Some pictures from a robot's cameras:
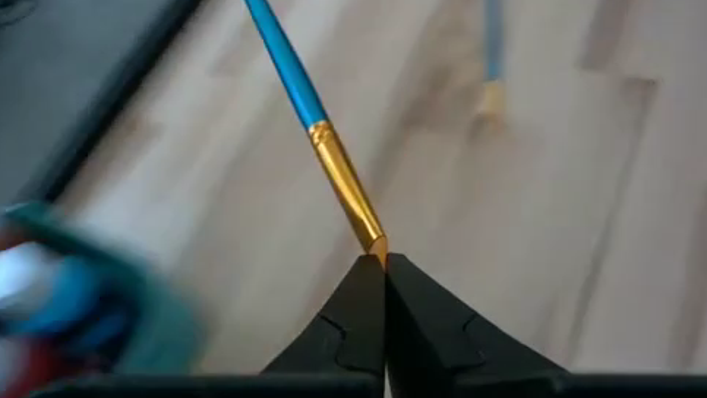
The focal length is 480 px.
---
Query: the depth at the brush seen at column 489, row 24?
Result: ~316 millimetres
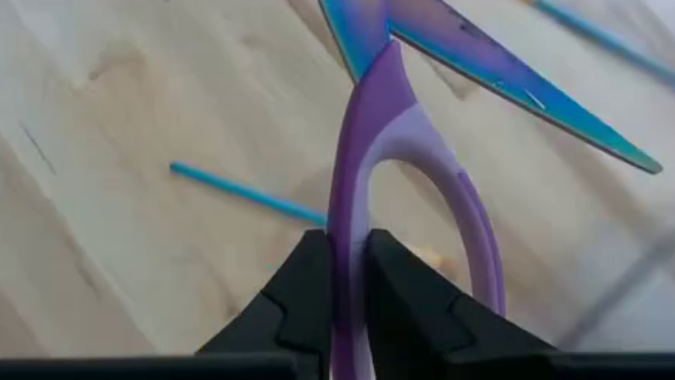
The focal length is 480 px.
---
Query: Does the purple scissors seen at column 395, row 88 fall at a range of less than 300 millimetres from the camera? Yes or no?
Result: Yes
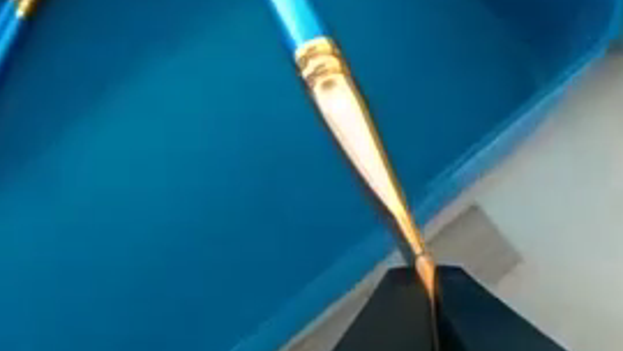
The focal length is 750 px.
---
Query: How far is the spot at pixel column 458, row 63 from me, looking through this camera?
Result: ~237 millimetres
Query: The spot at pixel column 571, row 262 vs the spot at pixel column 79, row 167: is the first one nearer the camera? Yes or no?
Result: Yes
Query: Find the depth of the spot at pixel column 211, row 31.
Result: ~256 millimetres
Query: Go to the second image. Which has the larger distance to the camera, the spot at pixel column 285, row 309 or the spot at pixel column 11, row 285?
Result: The spot at pixel column 11, row 285
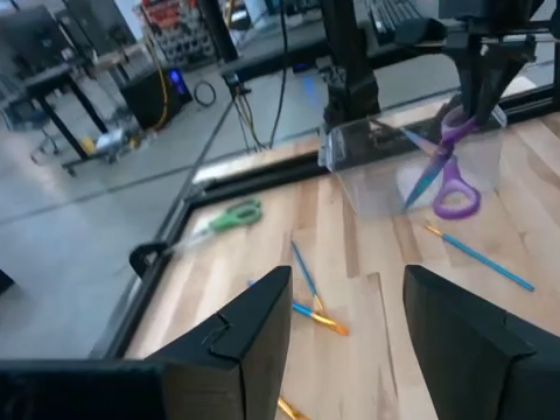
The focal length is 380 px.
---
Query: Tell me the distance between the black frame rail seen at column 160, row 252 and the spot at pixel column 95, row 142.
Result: ~4516 millimetres
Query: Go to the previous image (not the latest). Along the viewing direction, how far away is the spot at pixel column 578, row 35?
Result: ~195 millimetres
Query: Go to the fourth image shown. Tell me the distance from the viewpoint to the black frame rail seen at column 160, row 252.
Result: ~689 millimetres
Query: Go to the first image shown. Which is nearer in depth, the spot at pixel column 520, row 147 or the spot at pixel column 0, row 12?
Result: The spot at pixel column 520, row 147
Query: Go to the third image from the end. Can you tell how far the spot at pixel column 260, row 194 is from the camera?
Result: ~271 millimetres
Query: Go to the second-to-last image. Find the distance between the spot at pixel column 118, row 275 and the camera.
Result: ~243 millimetres
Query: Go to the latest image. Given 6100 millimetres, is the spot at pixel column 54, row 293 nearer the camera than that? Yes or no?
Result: Yes
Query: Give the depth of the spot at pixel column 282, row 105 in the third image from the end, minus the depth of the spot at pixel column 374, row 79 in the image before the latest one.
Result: 41 millimetres
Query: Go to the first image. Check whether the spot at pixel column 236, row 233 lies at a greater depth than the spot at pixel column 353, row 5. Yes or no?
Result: No
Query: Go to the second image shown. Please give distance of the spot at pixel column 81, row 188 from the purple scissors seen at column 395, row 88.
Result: ~215 millimetres
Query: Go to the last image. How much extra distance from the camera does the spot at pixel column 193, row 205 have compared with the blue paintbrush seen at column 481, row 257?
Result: ~376 millimetres
